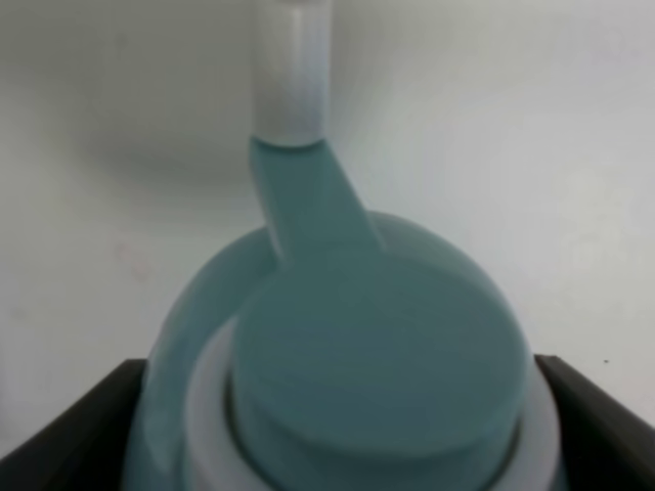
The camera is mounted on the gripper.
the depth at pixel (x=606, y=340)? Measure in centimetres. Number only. 22.0
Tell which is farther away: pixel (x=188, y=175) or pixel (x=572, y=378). pixel (x=188, y=175)
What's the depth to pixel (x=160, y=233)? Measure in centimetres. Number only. 20.9
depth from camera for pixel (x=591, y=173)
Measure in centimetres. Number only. 19.6
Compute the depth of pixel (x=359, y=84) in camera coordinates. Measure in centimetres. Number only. 18.7
